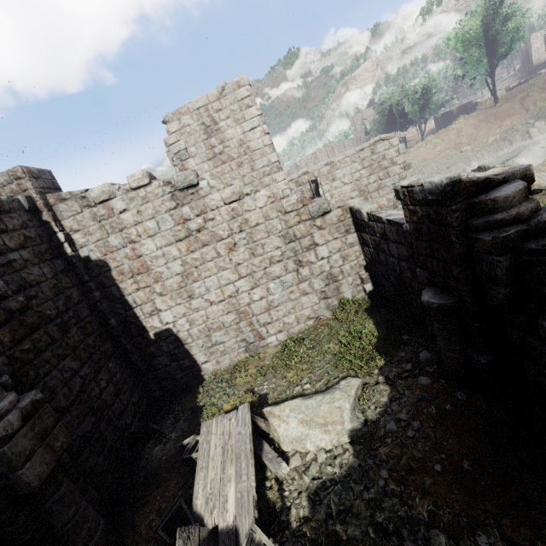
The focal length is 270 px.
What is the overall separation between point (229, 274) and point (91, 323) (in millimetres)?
4387

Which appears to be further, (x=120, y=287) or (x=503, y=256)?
(x=120, y=287)

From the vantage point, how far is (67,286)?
7.93 m

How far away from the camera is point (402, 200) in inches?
199

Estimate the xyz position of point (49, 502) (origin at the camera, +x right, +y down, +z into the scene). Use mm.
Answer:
(-3936, 4041, 4816)

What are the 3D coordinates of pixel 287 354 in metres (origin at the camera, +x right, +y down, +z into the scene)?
(0.47, 2.55, 8.53)

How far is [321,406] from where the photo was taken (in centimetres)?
584

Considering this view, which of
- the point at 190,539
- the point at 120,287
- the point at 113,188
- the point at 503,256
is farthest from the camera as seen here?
the point at 120,287

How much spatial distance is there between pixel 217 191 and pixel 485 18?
47.0m

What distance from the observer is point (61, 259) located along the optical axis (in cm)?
812

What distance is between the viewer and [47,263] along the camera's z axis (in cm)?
755

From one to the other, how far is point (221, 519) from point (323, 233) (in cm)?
757

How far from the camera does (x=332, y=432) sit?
5.42m

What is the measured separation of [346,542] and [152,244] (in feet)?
27.2

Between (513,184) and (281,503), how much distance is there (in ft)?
20.4

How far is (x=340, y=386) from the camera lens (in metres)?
6.13

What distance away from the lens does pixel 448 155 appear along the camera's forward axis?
3606 cm

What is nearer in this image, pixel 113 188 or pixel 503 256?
pixel 503 256

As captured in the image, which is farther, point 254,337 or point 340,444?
point 254,337

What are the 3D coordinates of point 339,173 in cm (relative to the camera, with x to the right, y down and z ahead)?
(334, -502, 1379)

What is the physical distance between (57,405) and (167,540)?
375cm

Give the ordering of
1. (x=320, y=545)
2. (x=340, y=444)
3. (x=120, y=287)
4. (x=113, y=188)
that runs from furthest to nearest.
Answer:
(x=120, y=287) > (x=113, y=188) > (x=340, y=444) > (x=320, y=545)

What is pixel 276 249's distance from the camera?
908 cm
